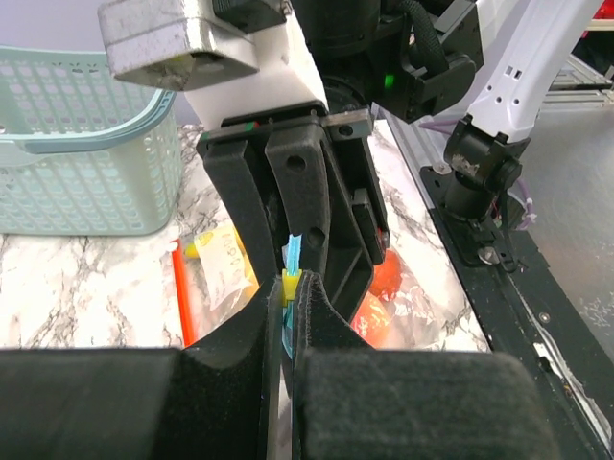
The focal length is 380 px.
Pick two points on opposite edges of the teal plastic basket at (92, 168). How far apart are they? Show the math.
Physical size: about 23.4 cm
Edge pixels: (91, 53), (91, 235)
Size in pixels = 235 - 53 = 182 px
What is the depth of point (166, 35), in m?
0.113
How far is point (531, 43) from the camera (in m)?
0.366
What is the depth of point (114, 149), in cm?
37.0
